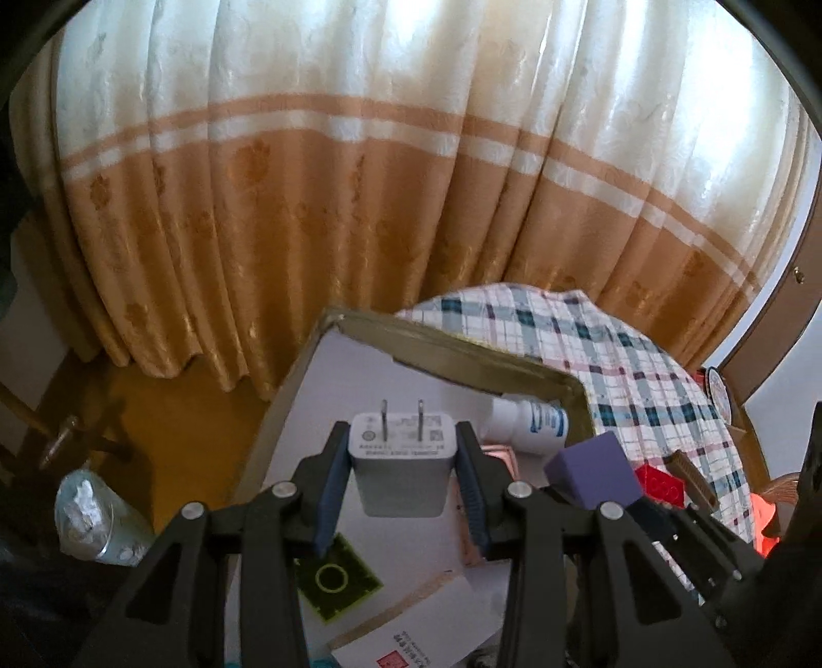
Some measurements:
How wide do my fingers need to spread to hold the white charger seen at x=404, y=455? Use millimeters. Roughly is fine. Write numbers in words. Thirty-four millimetres.
distance from camera to the white charger seen at x=404, y=455? Use millimeters. Roughly is fine. Write numbers in words. One hundred millimetres.
i need the depth for the white bottle seen at x=529, y=425
Use millimeters. Roughly is fine. Write numbers in words. One hundred eighty-seven millimetres.
How much distance separates the camera from the purple block seen at x=592, y=471? Use millimeters. Roughly is fine. Write numbers in words. One hundred twelve millimetres.
